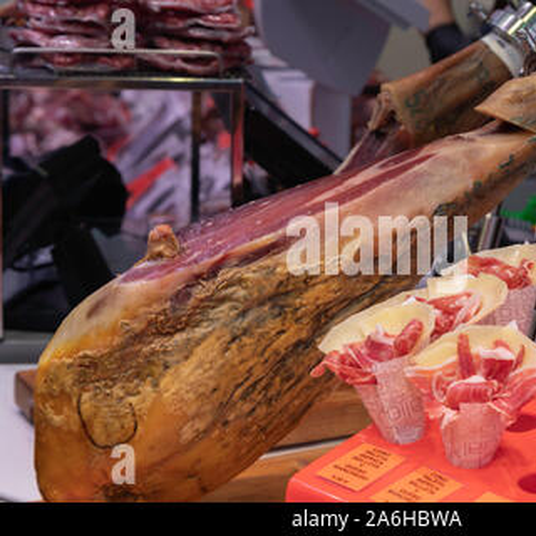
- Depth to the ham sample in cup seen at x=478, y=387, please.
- approximately 116 centimetres
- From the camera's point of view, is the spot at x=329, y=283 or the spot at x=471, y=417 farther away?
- the spot at x=329, y=283
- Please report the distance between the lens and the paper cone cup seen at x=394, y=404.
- approximately 123 centimetres
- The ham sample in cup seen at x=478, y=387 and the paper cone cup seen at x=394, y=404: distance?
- approximately 10 centimetres
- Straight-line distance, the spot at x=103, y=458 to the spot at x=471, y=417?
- approximately 37 centimetres
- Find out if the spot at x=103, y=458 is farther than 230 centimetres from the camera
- nope
